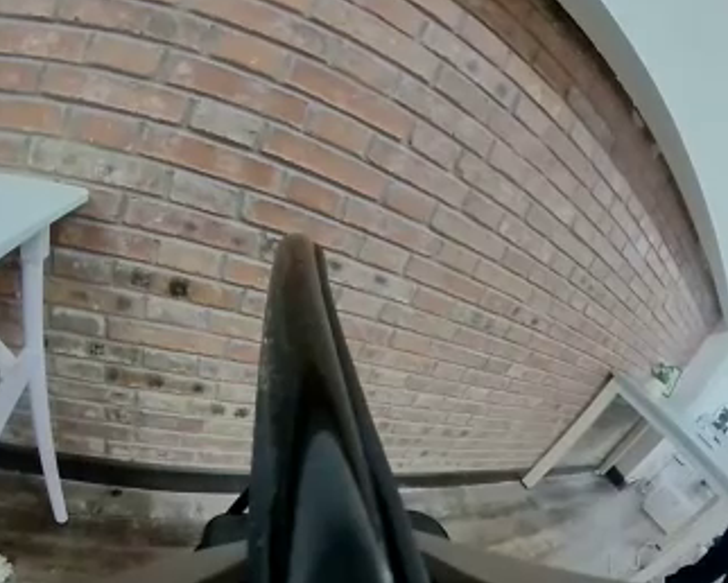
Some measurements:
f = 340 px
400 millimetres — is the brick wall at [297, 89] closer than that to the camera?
no
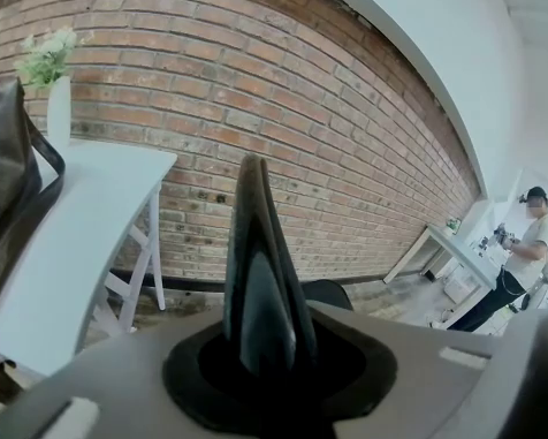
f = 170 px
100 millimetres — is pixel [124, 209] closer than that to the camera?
no
